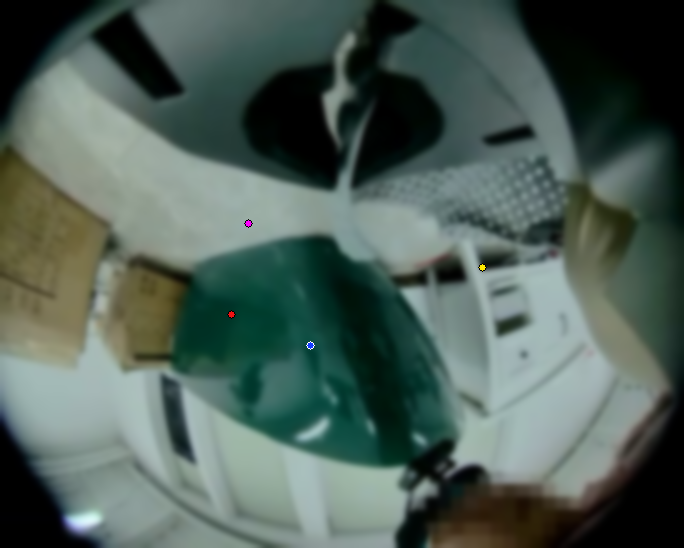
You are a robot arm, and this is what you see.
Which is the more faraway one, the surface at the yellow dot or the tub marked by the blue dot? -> surface at the yellow dot
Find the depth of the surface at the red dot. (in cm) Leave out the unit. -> 44.2
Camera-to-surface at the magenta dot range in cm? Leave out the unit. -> 43.6
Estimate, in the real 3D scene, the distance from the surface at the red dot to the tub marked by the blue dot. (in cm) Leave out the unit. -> 28.7
